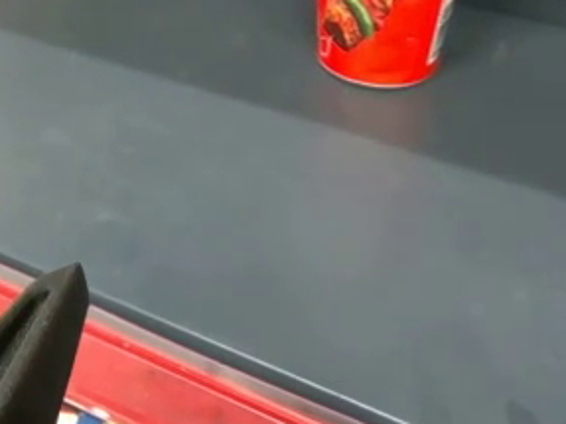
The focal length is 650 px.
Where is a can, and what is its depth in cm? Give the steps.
Location: (385, 12)
Edge pixels: (318, 20), (444, 20)
Span in the image = 444 − 318 = 126 px
Real span ≈ 6.1 cm
Distance = focal length × real span / span in the image = 650 × 6.1 / 126 = 31.5 cm
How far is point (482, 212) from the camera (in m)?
0.27
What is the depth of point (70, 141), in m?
0.29
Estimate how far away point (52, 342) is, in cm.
10.3
